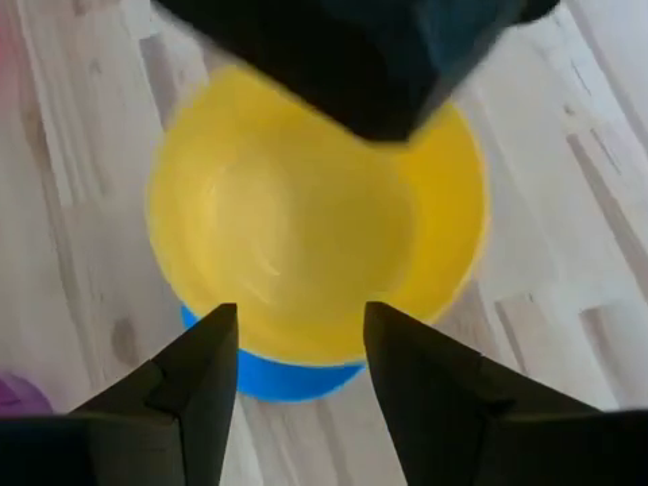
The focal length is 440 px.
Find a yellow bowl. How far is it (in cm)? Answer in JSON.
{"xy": [309, 222], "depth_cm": 18.7}
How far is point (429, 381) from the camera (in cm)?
7.3
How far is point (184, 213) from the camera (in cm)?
17.5
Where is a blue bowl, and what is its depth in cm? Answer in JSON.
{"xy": [274, 382], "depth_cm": 25.5}
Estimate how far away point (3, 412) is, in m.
0.296
